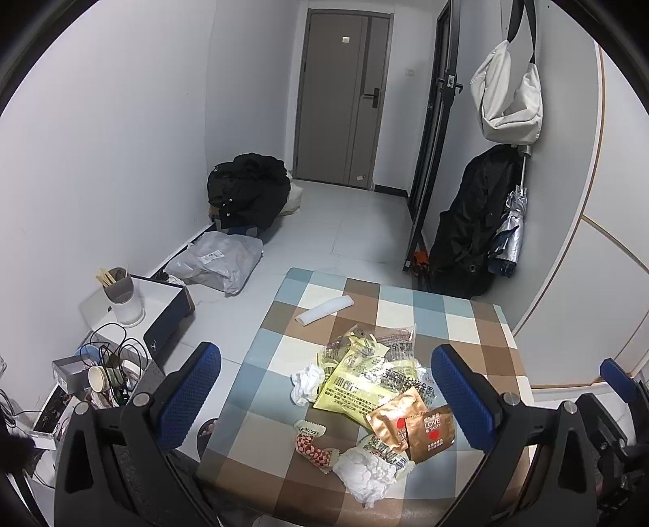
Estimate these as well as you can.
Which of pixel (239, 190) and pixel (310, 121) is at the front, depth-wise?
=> pixel (239, 190)
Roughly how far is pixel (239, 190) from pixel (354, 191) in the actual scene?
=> about 1518 mm
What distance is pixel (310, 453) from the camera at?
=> about 200 mm
